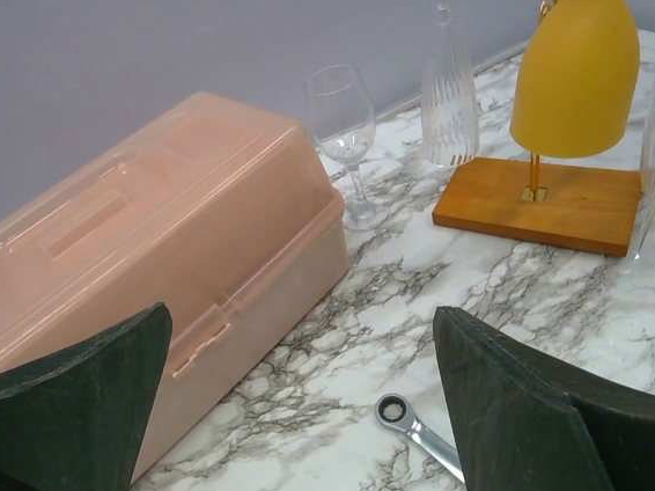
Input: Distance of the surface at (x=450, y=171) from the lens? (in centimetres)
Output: 64.3 centimetres.
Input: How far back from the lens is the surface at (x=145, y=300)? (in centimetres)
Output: 36.5 centimetres.
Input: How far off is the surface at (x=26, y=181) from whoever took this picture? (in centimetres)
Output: 61.0 centimetres.
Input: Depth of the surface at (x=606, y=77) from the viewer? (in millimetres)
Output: 309 millimetres.
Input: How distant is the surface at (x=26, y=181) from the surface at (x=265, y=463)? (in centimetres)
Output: 49.6 centimetres.
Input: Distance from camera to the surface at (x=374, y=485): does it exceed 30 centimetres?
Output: Yes.
